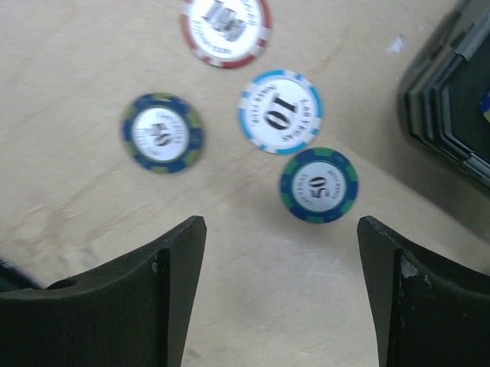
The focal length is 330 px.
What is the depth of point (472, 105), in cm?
10.9
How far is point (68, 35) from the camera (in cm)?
15.8
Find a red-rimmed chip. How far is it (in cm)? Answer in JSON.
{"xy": [226, 31], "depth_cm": 15.2}
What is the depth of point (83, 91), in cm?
16.5
